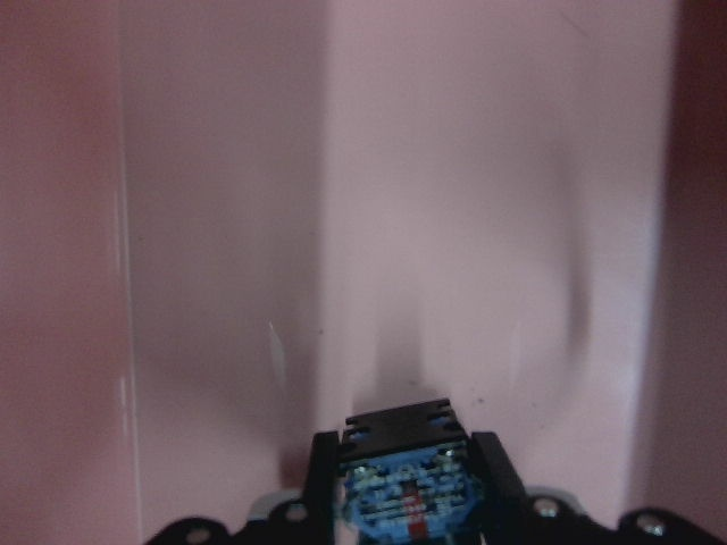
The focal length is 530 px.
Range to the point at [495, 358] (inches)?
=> 6.2 inches
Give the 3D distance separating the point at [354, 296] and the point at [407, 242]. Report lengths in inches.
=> 0.9 inches
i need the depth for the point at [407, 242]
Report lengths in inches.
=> 6.0 inches
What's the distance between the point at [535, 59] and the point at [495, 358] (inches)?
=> 3.4 inches
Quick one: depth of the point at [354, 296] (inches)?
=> 6.1 inches
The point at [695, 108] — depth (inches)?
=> 5.7 inches
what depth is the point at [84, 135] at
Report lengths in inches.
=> 5.3 inches
